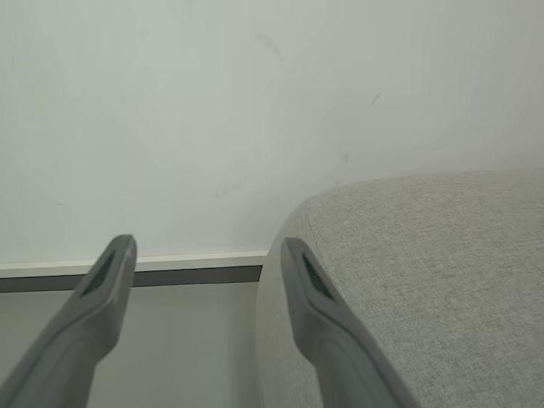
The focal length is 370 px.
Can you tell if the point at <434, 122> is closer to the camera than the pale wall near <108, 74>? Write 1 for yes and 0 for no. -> 0
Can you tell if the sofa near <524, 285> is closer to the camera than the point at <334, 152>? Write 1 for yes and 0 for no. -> 1
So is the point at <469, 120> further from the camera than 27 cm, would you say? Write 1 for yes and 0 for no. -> 1
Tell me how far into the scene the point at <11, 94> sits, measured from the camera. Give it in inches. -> 19.2 in
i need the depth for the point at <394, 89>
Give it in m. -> 0.581 m
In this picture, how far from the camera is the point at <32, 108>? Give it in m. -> 0.503 m
